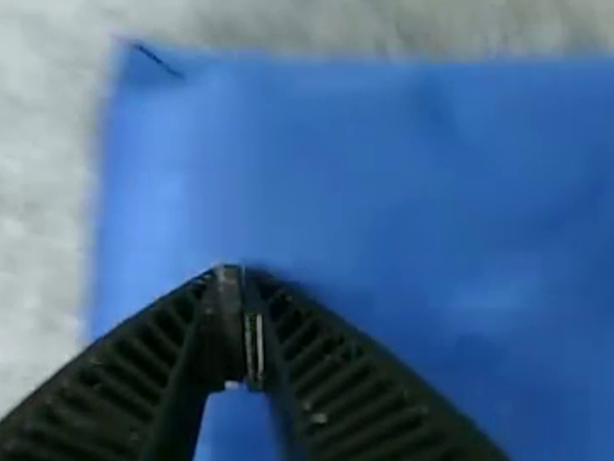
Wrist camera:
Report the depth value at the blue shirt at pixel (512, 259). 15.6 centimetres
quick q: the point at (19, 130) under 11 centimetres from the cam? No
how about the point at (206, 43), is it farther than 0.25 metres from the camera No
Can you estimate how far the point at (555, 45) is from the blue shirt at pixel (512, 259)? 4.3 centimetres
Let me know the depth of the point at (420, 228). 15.4 centimetres
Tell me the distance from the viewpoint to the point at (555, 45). 15.1 centimetres
